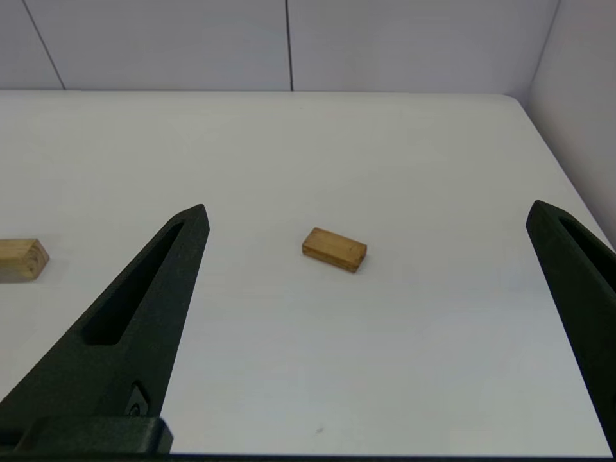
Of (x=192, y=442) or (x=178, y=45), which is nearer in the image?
(x=192, y=442)

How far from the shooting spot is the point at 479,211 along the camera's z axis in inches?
19.59

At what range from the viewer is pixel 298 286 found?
1.379 ft

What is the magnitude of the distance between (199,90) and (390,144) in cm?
38.3

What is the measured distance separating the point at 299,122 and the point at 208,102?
0.180 meters

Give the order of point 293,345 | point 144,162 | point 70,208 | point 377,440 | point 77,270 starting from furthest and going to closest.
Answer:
1. point 144,162
2. point 70,208
3. point 77,270
4. point 293,345
5. point 377,440

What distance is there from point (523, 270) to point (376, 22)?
0.470 m

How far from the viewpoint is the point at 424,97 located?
74.1 cm

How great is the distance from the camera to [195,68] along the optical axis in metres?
0.747

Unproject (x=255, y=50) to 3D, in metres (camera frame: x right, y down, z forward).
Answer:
(-0.090, -0.311, 0.716)

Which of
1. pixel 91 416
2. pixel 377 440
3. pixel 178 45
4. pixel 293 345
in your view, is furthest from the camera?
pixel 178 45

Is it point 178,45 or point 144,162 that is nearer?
point 144,162

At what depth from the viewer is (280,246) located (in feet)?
1.528

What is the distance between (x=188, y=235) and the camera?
0.111m

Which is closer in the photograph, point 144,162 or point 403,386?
point 403,386

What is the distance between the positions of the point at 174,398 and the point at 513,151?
0.549 metres

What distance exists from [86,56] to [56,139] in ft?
0.608

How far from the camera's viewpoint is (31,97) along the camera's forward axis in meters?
0.777

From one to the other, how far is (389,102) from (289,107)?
0.177 metres

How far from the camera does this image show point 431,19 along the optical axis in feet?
2.180

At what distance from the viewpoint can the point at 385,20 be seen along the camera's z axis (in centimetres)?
67.0

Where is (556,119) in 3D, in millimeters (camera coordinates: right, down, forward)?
(401, -180, 646)

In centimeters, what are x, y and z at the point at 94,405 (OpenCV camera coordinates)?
(-3.4, 2.8, 6.7)
